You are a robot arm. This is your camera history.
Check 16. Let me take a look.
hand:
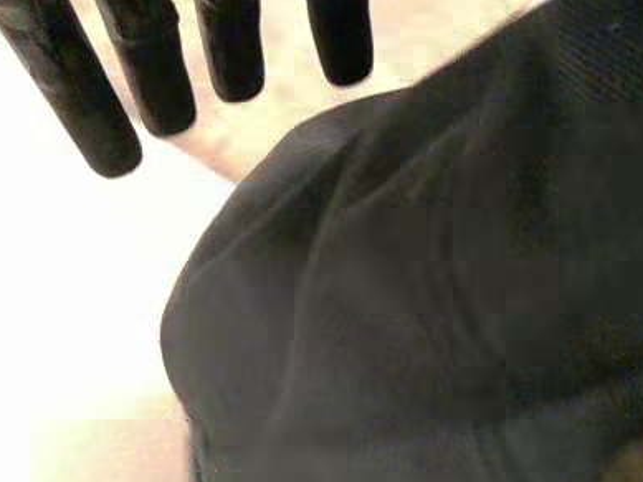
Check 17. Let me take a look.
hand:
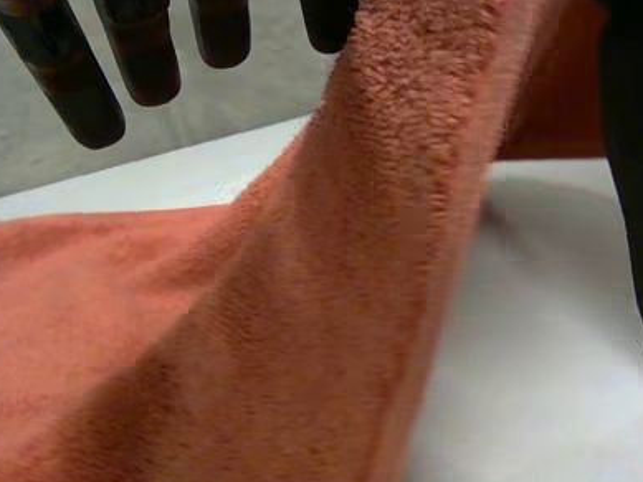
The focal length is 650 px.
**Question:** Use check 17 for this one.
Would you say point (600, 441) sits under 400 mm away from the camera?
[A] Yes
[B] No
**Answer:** [A]

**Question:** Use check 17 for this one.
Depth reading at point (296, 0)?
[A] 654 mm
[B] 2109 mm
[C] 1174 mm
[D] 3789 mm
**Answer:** [A]

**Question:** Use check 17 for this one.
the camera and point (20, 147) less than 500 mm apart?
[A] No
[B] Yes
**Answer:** [A]

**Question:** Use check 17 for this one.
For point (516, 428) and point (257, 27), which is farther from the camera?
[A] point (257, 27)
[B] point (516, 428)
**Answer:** [A]

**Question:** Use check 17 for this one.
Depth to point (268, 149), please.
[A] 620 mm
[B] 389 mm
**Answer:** [A]

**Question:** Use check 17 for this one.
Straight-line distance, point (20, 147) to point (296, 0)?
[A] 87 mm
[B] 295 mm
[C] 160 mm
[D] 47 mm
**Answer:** [B]

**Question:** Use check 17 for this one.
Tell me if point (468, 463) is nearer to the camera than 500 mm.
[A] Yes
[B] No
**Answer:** [A]

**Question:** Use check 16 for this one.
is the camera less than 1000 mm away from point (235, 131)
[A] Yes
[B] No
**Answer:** [A]

